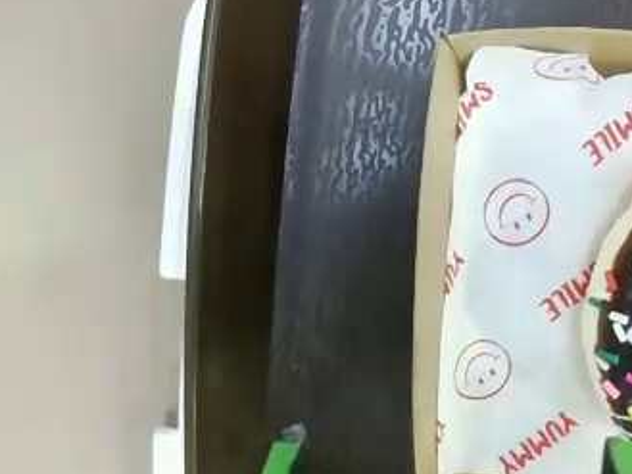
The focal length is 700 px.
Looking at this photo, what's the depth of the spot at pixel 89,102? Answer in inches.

Around 15.7 in.

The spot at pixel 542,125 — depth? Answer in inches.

Around 7.7 in.

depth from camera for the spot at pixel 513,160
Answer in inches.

Around 7.8 in.

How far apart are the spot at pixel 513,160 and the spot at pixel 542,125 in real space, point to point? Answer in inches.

Around 0.5 in.

